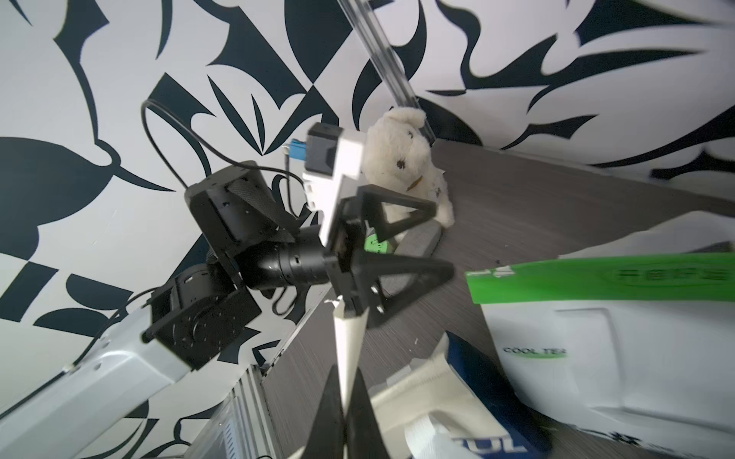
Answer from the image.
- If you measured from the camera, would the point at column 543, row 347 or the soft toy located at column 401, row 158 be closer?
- the point at column 543, row 347
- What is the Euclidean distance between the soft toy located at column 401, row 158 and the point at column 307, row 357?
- 44.2 cm
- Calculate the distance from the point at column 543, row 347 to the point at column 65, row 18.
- 60.3 cm
